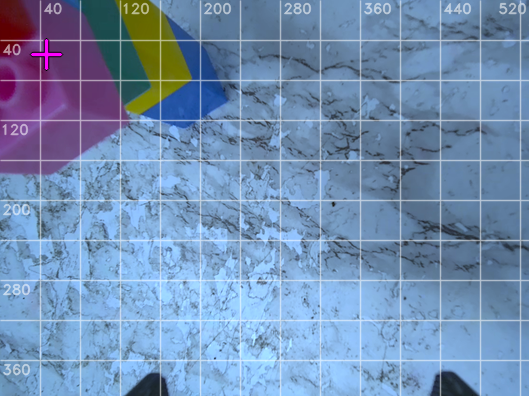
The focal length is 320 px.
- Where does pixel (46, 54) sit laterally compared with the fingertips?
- Just about 5.3 cm left.
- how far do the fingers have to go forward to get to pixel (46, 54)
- Close to 1.1 cm.
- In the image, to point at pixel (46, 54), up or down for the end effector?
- Up, in its own frame.
